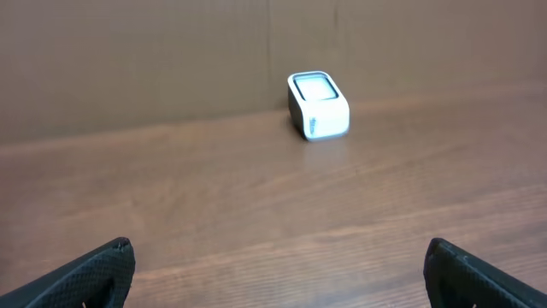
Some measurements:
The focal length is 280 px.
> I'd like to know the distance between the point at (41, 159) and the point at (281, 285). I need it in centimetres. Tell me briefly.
distance from the point at (41, 159) to the point at (281, 285) is roughly 49.0 cm
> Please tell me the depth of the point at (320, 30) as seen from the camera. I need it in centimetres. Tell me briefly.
The depth of the point at (320, 30) is 57.9 cm.
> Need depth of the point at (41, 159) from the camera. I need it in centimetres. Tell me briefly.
The point at (41, 159) is at a depth of 48.8 cm.
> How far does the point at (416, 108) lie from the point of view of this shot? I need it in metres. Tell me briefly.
From the lens, the point at (416, 108) is about 0.612 m away.
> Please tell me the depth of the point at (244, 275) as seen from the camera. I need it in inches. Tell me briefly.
The point at (244, 275) is at a depth of 10.9 in.
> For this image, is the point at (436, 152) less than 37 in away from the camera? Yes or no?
Yes.
